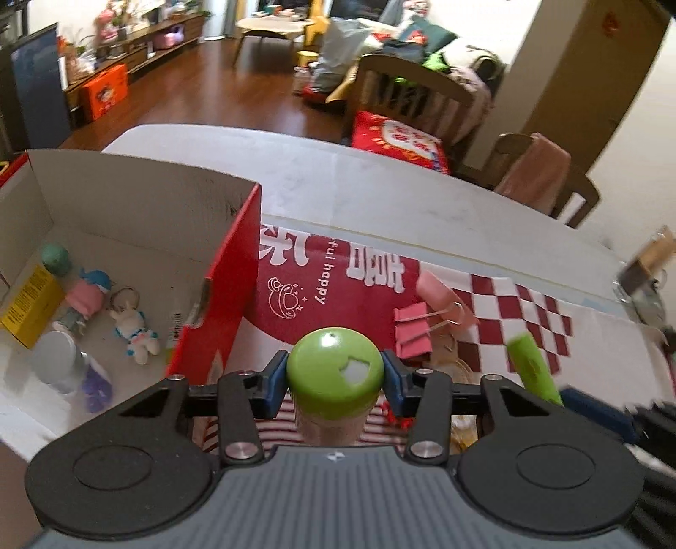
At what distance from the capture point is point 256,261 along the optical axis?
265 millimetres

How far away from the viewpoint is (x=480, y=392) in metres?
0.092

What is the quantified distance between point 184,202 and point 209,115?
2104 mm

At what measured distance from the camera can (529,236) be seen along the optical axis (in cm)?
45.2

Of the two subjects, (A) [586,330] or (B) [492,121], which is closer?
(A) [586,330]

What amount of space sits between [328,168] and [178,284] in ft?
0.867

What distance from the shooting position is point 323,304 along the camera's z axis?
11.50 inches

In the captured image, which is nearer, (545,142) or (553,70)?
(545,142)

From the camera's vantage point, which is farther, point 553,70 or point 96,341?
point 553,70

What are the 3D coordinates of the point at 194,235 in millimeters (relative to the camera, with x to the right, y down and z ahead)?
(-122, -40, 257)

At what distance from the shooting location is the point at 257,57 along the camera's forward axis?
2820 millimetres

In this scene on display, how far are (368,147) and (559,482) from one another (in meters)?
0.979

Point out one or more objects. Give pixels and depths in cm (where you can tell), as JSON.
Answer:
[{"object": "red cardboard box", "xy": [228, 270], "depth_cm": 18.6}, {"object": "round green cap", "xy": [335, 367], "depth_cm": 12.5}, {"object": "pink binder clip", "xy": [412, 332], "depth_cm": 27.6}, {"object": "small doll", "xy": [135, 327], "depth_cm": 21.8}, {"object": "yellow carton", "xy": [28, 310]}]

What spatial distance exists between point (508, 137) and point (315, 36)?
13.140 ft

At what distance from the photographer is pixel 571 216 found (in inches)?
34.23

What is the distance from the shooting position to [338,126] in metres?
2.052

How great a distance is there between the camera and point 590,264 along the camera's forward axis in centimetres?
46.6

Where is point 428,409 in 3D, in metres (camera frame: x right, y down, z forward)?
(0.026, 0.035, 0.079)
